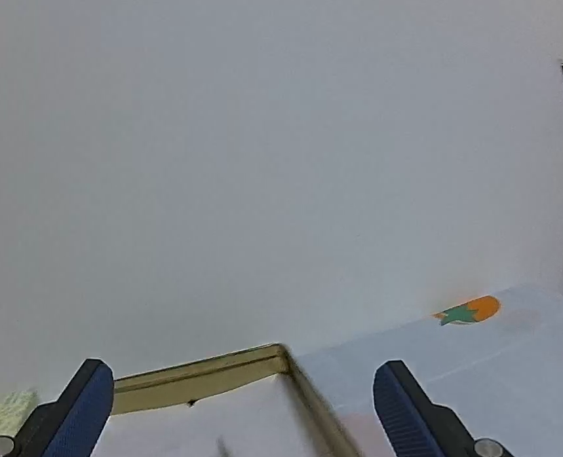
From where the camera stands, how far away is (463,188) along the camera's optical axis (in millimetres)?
427

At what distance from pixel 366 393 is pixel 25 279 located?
349mm

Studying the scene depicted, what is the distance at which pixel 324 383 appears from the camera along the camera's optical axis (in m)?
0.36

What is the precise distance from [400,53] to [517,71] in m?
0.17

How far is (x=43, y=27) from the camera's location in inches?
11.89

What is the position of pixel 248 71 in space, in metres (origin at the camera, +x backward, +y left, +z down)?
(-0.354, 0.029, -0.148)

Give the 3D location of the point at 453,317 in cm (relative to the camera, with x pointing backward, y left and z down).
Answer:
(-44.0, -20.7, 10.2)

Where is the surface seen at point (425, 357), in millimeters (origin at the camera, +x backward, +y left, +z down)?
(-367, -145, 125)

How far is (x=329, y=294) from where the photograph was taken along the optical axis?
0.42 metres

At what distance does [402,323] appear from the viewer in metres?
0.45

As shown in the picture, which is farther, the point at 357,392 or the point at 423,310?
the point at 423,310

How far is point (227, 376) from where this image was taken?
0.35 meters

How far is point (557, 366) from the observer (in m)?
0.28

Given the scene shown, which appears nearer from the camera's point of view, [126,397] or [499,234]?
[126,397]

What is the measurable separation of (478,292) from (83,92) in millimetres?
500

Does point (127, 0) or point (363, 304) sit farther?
point (363, 304)

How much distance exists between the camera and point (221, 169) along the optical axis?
0.37 meters

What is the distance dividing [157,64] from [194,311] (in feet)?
0.81

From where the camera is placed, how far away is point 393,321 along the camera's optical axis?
44.5 cm

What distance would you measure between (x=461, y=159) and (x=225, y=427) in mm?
367

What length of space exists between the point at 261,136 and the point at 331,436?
0.871 ft
